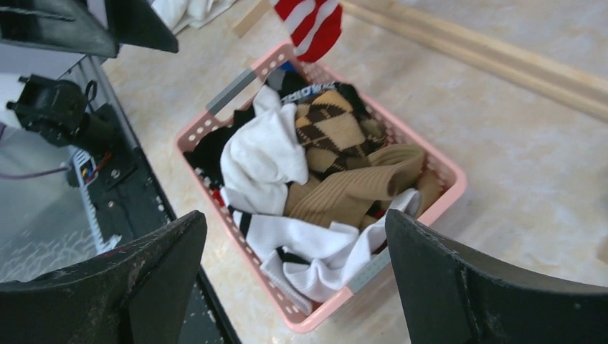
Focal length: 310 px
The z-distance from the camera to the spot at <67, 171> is 0.58 metres.
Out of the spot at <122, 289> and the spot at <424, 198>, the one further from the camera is the spot at <424, 198>.
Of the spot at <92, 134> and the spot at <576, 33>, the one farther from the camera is the spot at <92, 134>.
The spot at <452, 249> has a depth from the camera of 0.09 metres.
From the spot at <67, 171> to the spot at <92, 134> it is 0.13 metres.
